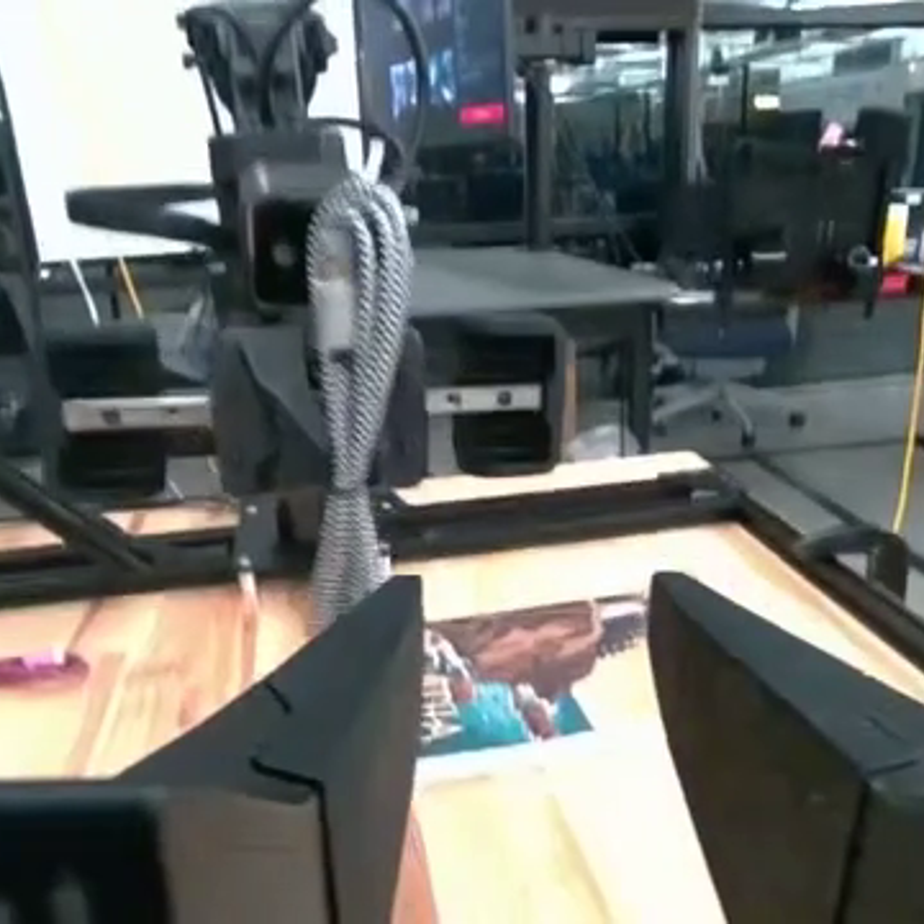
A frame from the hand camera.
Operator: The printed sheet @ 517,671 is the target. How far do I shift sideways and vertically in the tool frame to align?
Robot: Right 1.9 cm, down 24.5 cm
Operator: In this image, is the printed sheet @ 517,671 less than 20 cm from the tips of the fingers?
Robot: No
